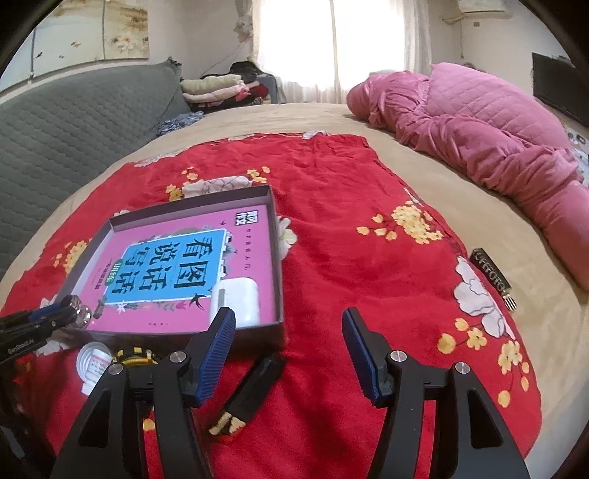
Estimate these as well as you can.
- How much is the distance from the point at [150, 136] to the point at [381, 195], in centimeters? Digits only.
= 135
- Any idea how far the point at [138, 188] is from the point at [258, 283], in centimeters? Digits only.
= 45
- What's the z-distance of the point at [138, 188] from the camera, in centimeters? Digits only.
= 45
